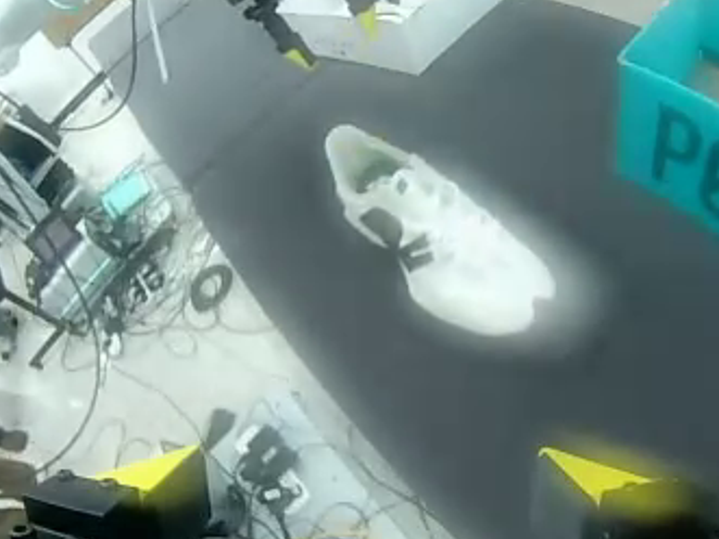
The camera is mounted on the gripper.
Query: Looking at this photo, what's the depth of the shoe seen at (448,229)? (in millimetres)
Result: 415
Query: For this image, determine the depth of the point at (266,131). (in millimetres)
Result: 757
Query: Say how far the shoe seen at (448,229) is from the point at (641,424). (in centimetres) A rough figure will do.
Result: 25
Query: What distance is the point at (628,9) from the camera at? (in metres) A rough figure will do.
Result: 1.71
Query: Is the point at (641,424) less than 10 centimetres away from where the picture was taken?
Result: Nope.
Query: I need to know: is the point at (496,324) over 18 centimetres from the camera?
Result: Yep.
